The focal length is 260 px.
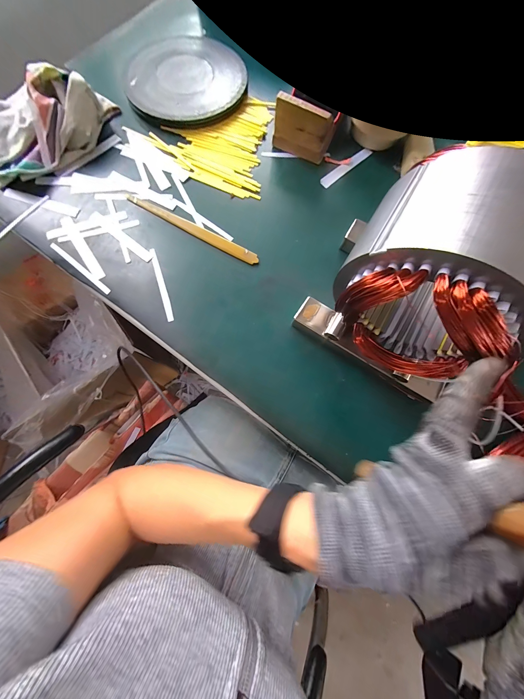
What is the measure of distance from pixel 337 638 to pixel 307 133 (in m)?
1.47

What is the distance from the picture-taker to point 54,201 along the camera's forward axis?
0.37 meters

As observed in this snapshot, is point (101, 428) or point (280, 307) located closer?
point (280, 307)

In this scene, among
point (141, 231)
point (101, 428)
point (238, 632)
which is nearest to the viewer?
point (238, 632)

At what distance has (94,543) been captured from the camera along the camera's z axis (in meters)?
0.19

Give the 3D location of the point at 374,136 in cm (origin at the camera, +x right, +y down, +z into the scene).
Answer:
(17.6, -33.3, 40.0)

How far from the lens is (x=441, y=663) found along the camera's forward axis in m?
0.26

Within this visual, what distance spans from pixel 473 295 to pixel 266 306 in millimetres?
224

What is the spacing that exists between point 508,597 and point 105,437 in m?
0.59

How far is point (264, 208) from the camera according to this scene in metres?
0.38

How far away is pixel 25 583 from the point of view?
0.15 meters

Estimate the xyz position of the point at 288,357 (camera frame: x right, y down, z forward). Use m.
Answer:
(0.034, 0.011, 0.336)

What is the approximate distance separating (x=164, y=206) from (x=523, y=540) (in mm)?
479

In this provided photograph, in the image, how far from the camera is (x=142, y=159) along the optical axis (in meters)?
0.39

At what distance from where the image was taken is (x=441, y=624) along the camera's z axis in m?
0.27

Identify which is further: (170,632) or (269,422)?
(269,422)

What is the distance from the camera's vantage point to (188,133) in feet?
1.33

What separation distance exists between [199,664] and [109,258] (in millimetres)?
410

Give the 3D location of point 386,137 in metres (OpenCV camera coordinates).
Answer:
(0.193, -0.330, 0.398)

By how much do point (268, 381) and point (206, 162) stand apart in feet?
1.15

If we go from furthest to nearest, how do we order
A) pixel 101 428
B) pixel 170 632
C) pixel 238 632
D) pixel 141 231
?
pixel 101 428 → pixel 141 231 → pixel 238 632 → pixel 170 632

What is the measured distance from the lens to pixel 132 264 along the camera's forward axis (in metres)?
0.35

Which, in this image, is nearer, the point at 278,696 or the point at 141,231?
the point at 278,696
